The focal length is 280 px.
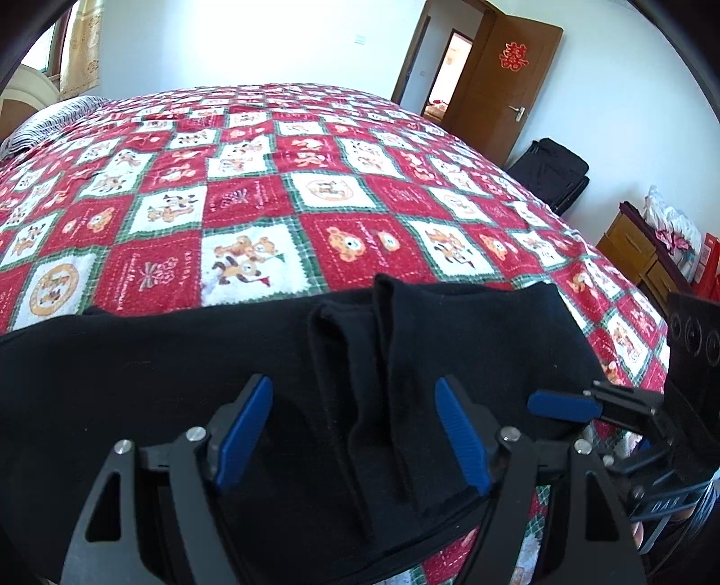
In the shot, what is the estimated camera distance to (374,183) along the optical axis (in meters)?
0.310

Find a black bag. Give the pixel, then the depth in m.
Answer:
[550,171], 1.514 m

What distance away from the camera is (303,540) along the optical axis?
82 millimetres

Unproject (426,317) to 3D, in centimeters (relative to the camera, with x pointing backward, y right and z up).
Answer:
(-15.1, 4.2, -0.6)

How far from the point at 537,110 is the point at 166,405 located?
9.171 ft

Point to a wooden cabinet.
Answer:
(629, 251)

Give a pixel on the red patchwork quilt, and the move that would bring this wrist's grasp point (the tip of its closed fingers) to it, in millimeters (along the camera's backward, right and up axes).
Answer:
[251,198], offset (-110, -97, 140)

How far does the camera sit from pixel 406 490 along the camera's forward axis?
0.101 metres

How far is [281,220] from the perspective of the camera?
0.729 ft

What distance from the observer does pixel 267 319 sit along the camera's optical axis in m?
0.135

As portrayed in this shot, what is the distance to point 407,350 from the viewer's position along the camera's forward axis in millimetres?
133

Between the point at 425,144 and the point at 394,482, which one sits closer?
the point at 394,482

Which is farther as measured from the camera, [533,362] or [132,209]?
[132,209]

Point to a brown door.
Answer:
(509, 84)

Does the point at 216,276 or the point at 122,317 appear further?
the point at 216,276

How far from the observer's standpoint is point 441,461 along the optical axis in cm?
11.0

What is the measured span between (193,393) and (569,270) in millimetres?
437

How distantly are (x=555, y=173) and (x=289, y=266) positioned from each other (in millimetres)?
2268

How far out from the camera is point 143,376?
9.8 centimetres

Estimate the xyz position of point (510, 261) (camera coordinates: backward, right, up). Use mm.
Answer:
(-273, 180, 52)

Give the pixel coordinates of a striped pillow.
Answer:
(44, 120)

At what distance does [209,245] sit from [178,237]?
32 mm
